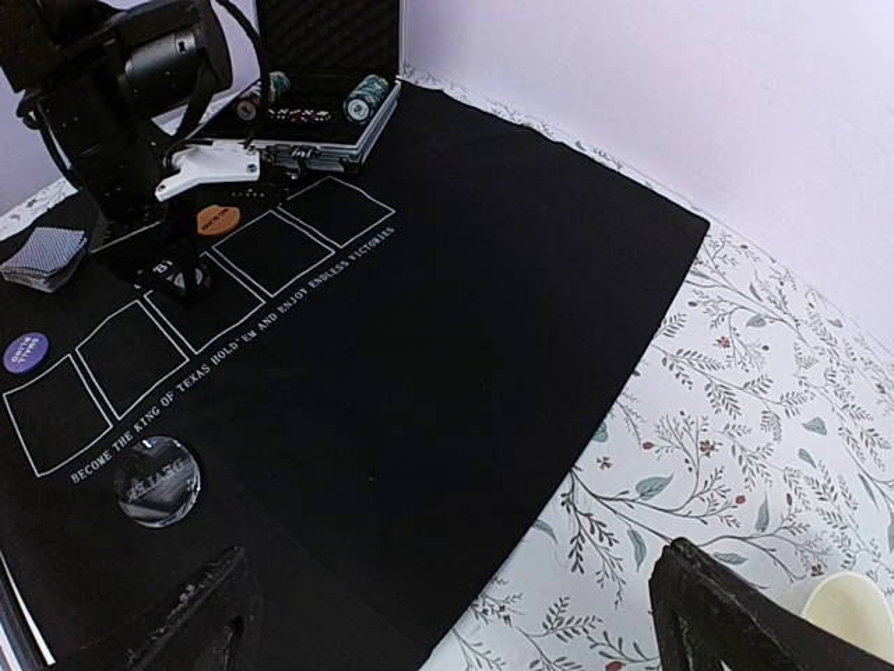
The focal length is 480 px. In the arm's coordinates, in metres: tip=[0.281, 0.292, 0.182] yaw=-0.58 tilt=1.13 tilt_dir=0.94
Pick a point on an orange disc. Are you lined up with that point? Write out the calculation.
Orange disc: at (218, 220)
Going straight down, the gripper lands at: (430, 628)
Gap right in the image ≈ -0.206 m
Gap up in the image ≈ 0.330 m
Image right, in the arm's axes = (cos(yaw), sin(yaw)) = (cos(-0.58), sin(-0.58)) = (0.836, -0.548)
Image up, in the arm's axes = (-sin(yaw), cos(yaw)) = (0.548, 0.836)
Move = gap right × image right + gap up × image up = -0.206 × (0.836, -0.548) + 0.330 × (0.548, 0.836) = (0.009, 0.389) m
Goal = tip + move = (0.281, 0.292) + (0.009, 0.389) = (0.290, 0.681) m
Length of the move = √(0.009² + 0.389²) = 0.389 m
Lined up (within 0.02 m)? 0.389 ≥ 0.02, so no
